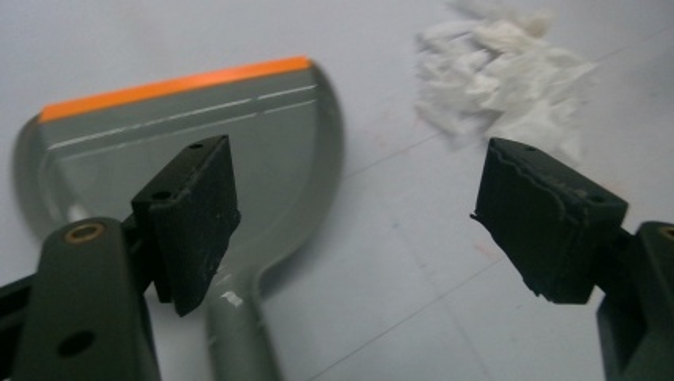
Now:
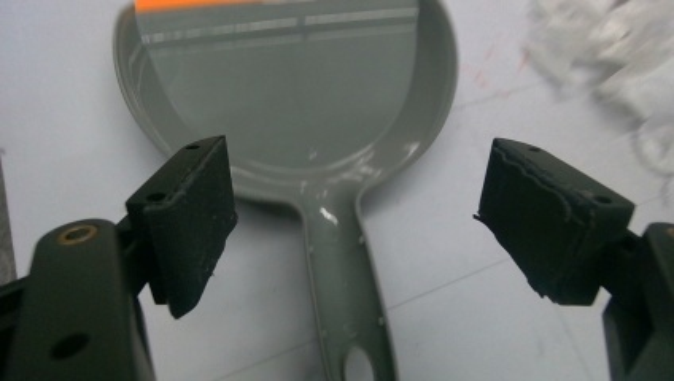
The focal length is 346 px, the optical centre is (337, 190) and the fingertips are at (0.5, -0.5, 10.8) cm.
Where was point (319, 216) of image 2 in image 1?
[223, 302]
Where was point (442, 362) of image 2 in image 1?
out of view
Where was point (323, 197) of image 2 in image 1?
[224, 283]
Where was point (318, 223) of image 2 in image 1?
[222, 309]
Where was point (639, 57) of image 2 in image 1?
[510, 107]
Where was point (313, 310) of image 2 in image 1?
out of view
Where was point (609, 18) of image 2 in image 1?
[477, 77]
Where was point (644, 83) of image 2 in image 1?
[519, 128]
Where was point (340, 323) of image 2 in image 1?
out of view
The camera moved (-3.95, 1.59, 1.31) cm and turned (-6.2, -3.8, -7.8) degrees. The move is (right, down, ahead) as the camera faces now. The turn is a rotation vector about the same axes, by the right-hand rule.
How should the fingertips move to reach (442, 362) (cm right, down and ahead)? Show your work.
Match in image 1: out of view, so can't triangulate
Depth ≈ 17.0 cm
Right of the camera = (x - centre x) × depth / focal length = (442 - 337) × 17.0 / 346 = 5.2 cm
Down from the camera = (y - centre y) × depth / focal length = (362 - 190) × 17.0 / 346 = 8.5 cm
Offset = (right, down, depth) - fingertips = (5.2, 8.5, 17.0) - (0.5, -0.5, 10.8) = (4.7, 9.0, 6.2) cm
Is that point where the fingertips would close? no
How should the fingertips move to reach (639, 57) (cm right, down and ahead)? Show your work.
Match in image 1: (510, 107)
Lens distortion: small
With the camera's turn undone = (510, 107) rotated by (6.2, 3.8, 7.8) degrees = (559, 90)
Parallax in x = 559 - 639 = -80 px
Pixels from centre = 559 - 337 = 222 px
Depth = (focal length × move right - pixels from centre × move ahead) / parallax = (346 × (-3.95) - 222 × 1.31) / (-80) = (-1366.7 - 290.82) / (-80) = -1657.52 / (-80) = 20.7 cm
Right of the camera ≈ 18.3 cm
Down from the camera ≈ -8.1 cm
Offset = (right, down, depth) - fingertips = (18.3, -8.1, 20.7) - (0.5, -0.5, 10.8) = (17.8, -7.6, 9.9) cm
Is that point where the fingertips would close? no
